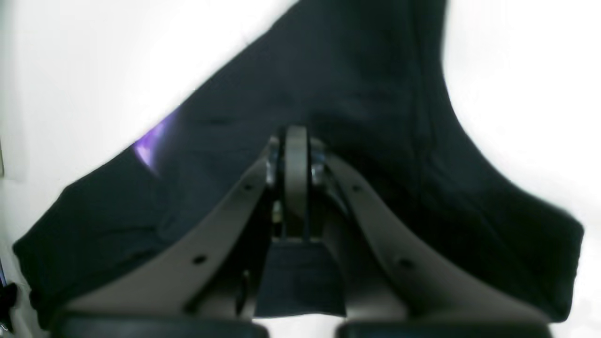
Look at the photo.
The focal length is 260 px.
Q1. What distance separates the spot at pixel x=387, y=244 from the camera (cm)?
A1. 6.3 centimetres.

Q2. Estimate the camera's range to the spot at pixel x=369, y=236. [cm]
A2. 6.5 centimetres.

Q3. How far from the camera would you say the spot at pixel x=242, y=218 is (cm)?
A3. 7.2 centimetres.

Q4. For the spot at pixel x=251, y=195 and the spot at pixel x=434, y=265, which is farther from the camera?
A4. The spot at pixel x=251, y=195.

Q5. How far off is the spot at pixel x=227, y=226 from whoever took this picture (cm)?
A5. 6.9 centimetres.

